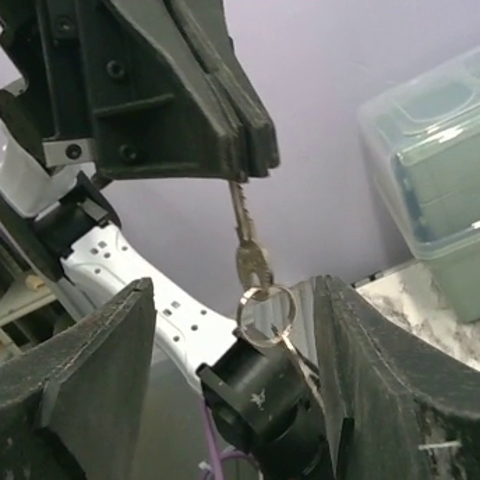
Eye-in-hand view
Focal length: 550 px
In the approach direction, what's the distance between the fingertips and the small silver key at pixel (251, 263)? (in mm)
7 millimetres
